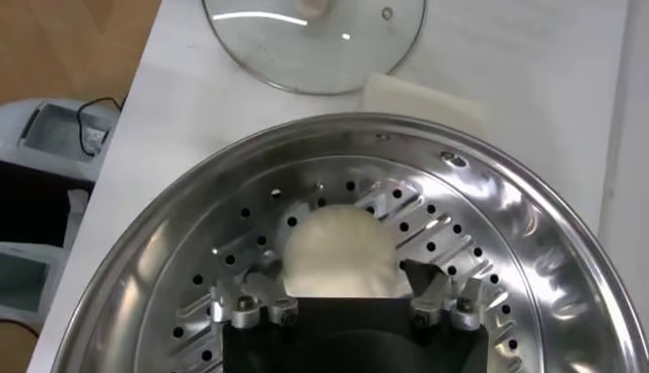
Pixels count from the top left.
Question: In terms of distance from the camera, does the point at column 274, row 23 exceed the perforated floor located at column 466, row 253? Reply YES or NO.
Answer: YES

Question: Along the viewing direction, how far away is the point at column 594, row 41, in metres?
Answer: It's 0.458 m away.

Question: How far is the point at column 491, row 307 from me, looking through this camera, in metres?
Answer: 0.241 m from the camera.

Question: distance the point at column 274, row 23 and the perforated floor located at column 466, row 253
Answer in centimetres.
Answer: I get 34.8 cm.

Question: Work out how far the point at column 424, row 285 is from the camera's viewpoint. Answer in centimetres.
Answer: Close to 18.6 cm.

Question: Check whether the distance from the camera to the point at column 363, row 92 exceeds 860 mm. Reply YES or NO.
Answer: NO

